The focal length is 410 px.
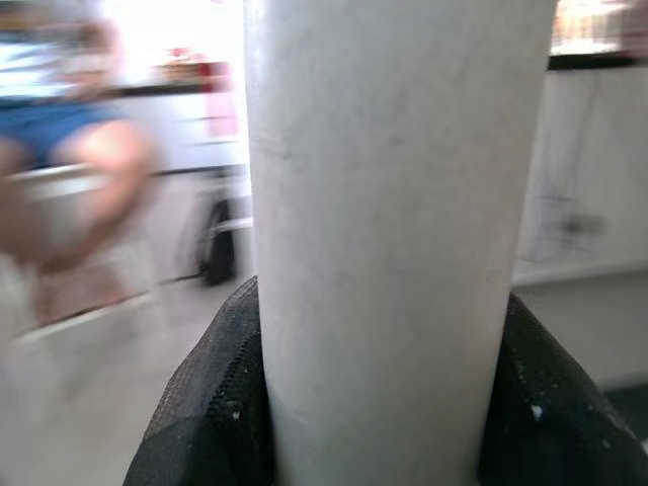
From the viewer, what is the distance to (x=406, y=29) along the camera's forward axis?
5.0cm

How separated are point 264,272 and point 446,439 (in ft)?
0.117

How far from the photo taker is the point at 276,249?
56 millimetres

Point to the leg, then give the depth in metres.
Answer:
[390,233], 0.053 metres

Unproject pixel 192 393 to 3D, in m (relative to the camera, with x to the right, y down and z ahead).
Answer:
(-0.019, 0.022, 0.058)

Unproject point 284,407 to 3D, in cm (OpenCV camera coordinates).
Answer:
(-0.6, 2.5, 6.1)

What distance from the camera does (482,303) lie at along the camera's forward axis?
0.181ft

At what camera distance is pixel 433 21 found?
0.164 ft

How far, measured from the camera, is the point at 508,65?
0.054 metres

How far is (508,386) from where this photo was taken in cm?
6.0

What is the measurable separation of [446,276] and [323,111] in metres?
0.027

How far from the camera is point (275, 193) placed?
56 millimetres

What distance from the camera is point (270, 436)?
0.211 feet

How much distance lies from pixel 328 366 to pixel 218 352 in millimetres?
19

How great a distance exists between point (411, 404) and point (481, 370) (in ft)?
0.037
